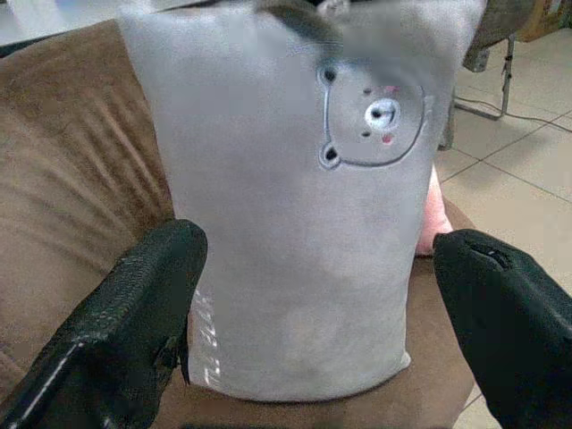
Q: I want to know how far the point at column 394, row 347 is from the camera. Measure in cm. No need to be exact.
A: 43 centimeters
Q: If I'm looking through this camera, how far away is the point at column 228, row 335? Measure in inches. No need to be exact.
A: 15 inches
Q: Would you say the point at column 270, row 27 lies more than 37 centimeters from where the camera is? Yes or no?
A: no
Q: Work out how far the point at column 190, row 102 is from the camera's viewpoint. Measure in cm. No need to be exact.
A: 26 centimeters
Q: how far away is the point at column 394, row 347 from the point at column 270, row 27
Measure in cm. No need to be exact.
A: 37 centimeters
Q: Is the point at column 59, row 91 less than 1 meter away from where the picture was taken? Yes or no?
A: yes
